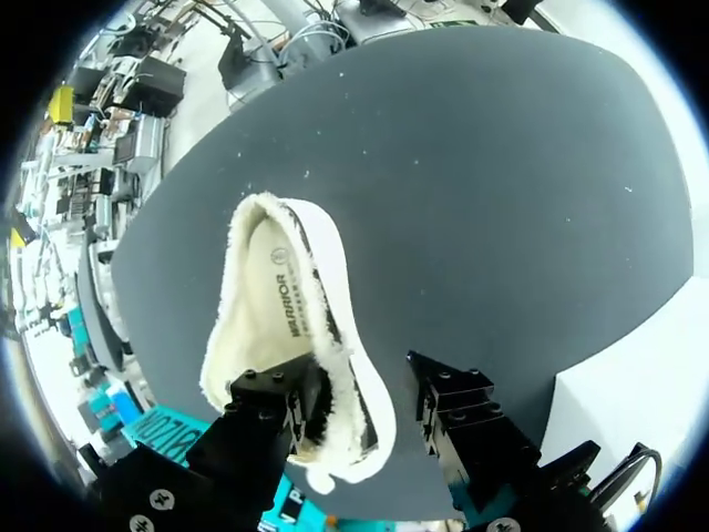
### What is the true 3D distance from the shoe at pixel <278, 299> to the point at <297, 294>? I need it in inches. Digits only.
0.7

### Between the point at <295, 139> and the point at <240, 318>, how far is it? I need it in inches. Digits only.
6.0

### How far are the point at <356, 429> and the point at <314, 285> from each other? I need it in inches. Digits only.
3.9

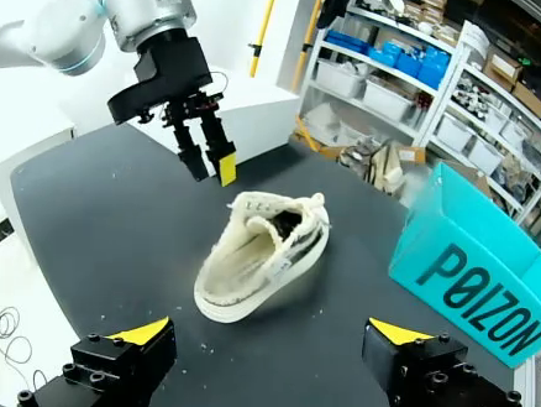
### What is the true 3D distance from the shoe at pixel <257, 255> to the point at <148, 317>? I need it in inches. Digits only.
6.3

### Between the point at <152, 176> and the point at <273, 72>, how far is it? I need it in inches. Digits only.
78.7

### How far are the point at <138, 405> and the point at <85, 212> from each other? I need it in inches. Digits only.
16.4

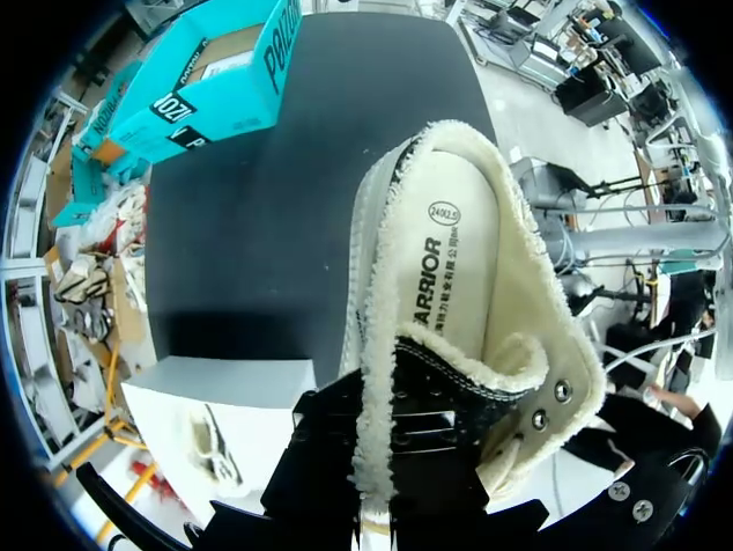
### What is the true 3D distance from the point at <273, 431> to the shoe at pixel <458, 266>? I need it in inches. Digits only.
15.4

### Between the point at <178, 386> and the point at <200, 423>, how far is it? I need it in inches. Digits only.
6.2

### How far are the point at <289, 153> and the point at <252, 131> from each other? I need it in inches. Digits only.
3.5

